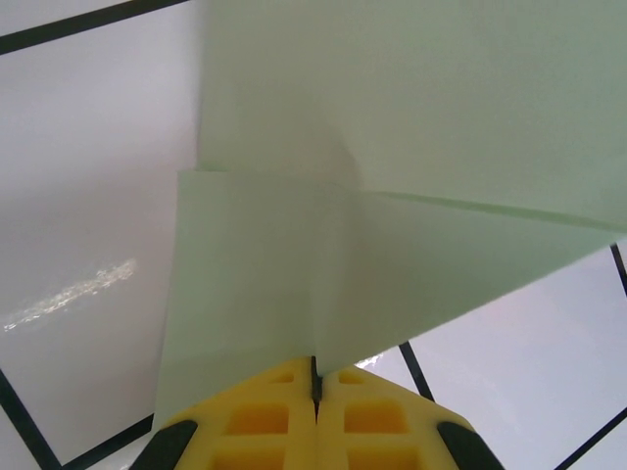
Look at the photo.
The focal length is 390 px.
distance camera to the surface at 222,207 (mm): 108
viewer distance to the surface at 548,80 (mm): 125
camera-to-surface at 31,158 distance (mm): 93
the surface at 548,80 distance from the surface at 216,240 (mm): 117
the surface at 64,89 distance from viewpoint (mm): 95
camera depth of the surface at 216,240 (mm): 108
sensor-to-surface at 230,245 distance (mm): 109
